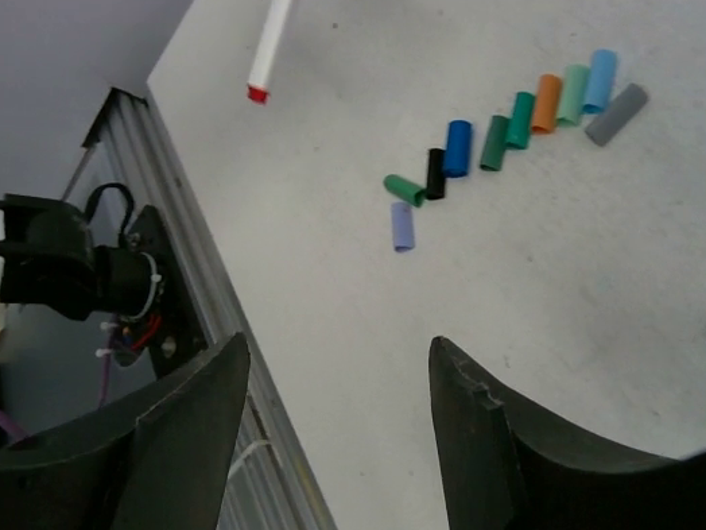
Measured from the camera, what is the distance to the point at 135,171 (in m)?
0.63

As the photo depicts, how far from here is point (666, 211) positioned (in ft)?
0.80

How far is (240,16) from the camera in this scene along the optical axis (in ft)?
1.78

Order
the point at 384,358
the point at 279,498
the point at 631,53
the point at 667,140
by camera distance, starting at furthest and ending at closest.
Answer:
the point at 279,498
the point at 384,358
the point at 631,53
the point at 667,140

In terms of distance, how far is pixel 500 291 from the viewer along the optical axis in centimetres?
29.0

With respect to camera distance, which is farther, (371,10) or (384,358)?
(371,10)

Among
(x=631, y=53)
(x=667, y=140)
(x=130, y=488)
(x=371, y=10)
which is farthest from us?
(x=371, y=10)

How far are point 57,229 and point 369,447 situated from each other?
12.07 inches

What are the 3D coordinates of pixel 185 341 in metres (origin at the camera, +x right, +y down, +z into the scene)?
(-0.151, 0.070, 0.475)

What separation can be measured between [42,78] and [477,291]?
0.61m

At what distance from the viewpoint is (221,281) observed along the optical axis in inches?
18.67

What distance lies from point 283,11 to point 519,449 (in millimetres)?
247

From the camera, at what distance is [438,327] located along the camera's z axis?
0.31m

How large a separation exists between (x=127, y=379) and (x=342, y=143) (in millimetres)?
339

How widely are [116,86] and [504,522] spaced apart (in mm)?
752

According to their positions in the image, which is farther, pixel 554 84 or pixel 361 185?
pixel 361 185

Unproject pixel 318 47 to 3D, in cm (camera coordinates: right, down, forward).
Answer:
(-2.8, -17.9, 44.5)

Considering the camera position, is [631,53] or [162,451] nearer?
[162,451]

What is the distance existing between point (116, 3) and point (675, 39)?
602 millimetres

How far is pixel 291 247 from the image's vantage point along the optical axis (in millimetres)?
415

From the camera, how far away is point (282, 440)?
0.38 m

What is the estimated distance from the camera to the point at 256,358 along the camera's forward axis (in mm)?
421

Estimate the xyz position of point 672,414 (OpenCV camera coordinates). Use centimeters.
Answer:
(14.0, 6.5, 22.3)
